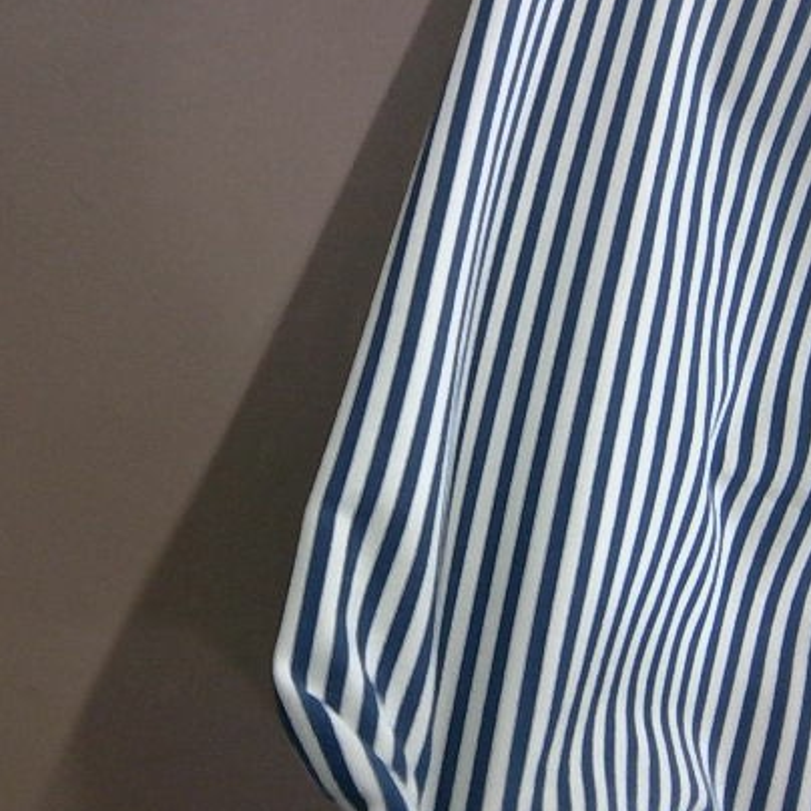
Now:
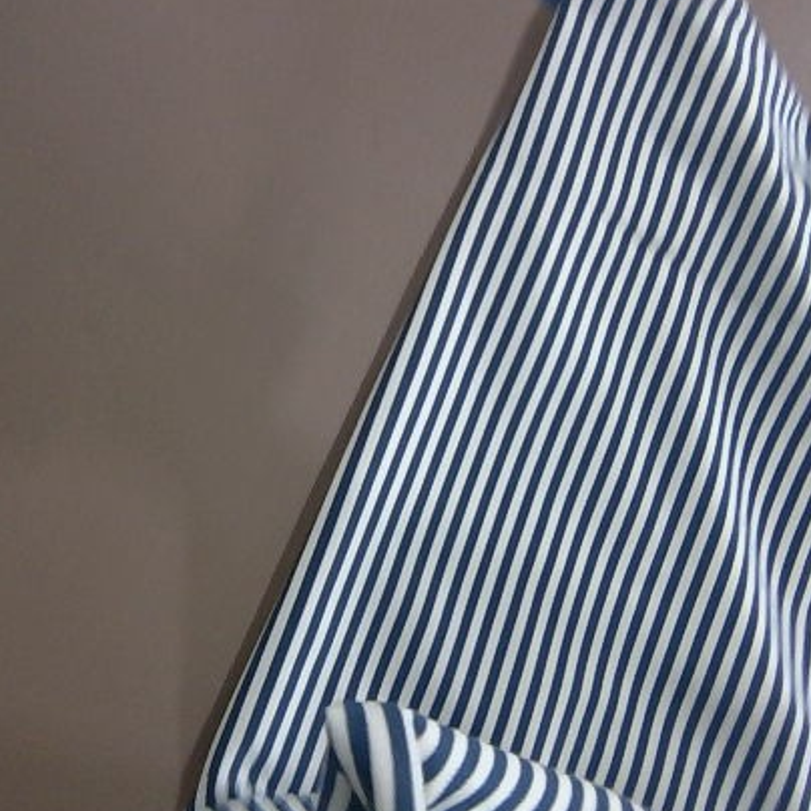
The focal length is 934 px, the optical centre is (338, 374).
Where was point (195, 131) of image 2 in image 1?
out of view
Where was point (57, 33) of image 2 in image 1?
out of view
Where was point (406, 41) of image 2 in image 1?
out of view
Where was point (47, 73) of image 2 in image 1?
out of view
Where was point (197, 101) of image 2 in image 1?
out of view
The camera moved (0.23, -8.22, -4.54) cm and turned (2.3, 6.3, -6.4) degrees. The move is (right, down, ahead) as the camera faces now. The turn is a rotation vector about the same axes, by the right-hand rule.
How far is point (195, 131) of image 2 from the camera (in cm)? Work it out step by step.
Same point in image 1: out of view, so can't triangulate
Estimated depth ≈ 27.6 cm
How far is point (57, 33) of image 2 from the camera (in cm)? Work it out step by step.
Same point in image 1: out of view, so can't triangulate
Estimated depth ≈ 27.2 cm
